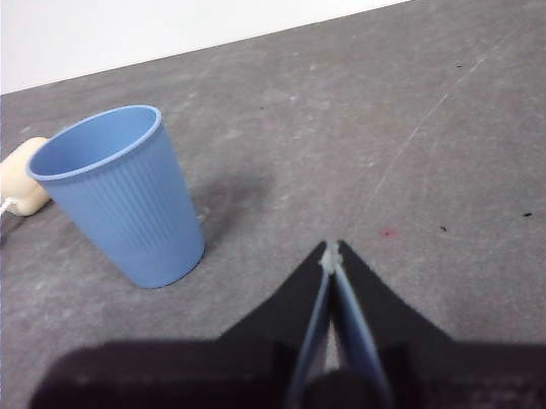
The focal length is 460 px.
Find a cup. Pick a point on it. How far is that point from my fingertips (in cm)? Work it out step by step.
Where the fingertips would meet: at (332, 252), depth ≈ 13.4 cm
Cup: at (109, 169), depth ≈ 25.0 cm
Ahead = object depth - fingertip depth = 25.0 - 13.4 = 11.6 cm
Right of the fingertips ≈ -12.1 cm
Down from the fingertips ≈ -2.3 cm
Straight-line distance = √(ahead² + right² + down²) = √(11.6² + (-12.1)² + (-2.3)²) = 16.9 cm
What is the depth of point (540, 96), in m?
0.391
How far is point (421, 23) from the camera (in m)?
0.610
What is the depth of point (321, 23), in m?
0.721
